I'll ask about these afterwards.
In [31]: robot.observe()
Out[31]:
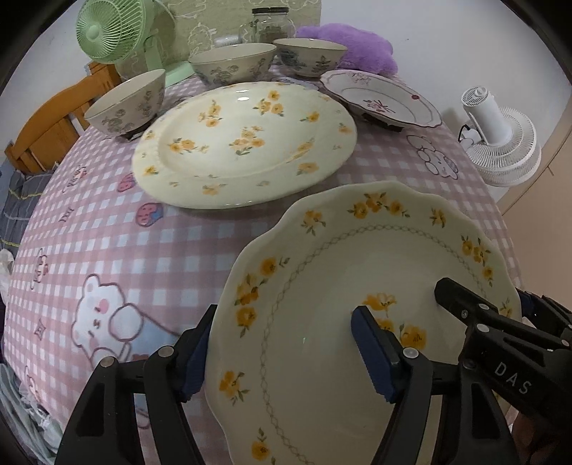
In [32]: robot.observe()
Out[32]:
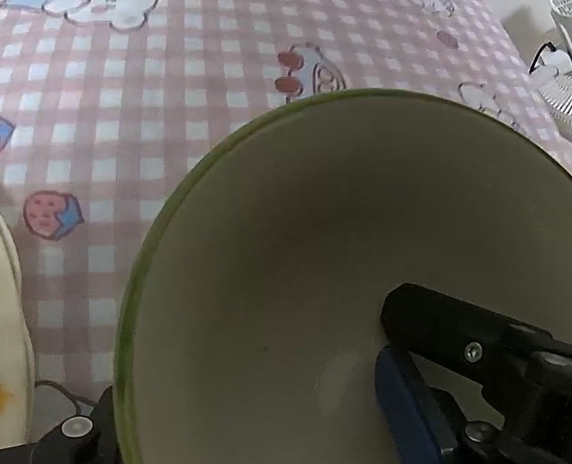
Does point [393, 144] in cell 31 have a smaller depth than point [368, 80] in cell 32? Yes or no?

Yes.

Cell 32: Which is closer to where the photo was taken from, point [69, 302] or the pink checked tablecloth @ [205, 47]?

Point [69, 302].

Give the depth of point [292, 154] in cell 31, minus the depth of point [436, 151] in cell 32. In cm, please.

6.9 centimetres.

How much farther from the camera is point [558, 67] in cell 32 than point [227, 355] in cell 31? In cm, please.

45.3 centimetres.

